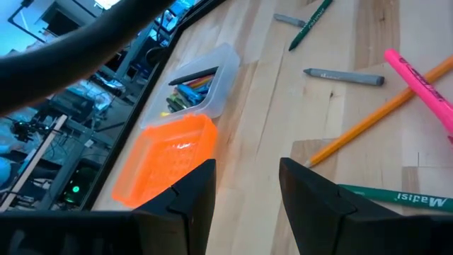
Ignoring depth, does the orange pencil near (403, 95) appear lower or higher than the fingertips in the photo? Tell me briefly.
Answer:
The orange pencil near (403, 95) is higher in the photo.
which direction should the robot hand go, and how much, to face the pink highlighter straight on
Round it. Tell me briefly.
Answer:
Jog 13 centimetres to the right and 2 centimetres up.
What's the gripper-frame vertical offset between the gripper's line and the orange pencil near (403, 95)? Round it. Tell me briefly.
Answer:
About 2 centimetres up.
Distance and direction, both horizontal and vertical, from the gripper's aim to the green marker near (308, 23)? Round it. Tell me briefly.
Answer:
Just 10 centimetres to the right and 9 centimetres up.
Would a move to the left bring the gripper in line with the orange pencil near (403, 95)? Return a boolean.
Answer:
False
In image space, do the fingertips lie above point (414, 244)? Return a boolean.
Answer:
True.
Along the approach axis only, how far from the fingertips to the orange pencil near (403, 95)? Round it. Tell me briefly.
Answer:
Roughly 8 centimetres ahead of the tips.
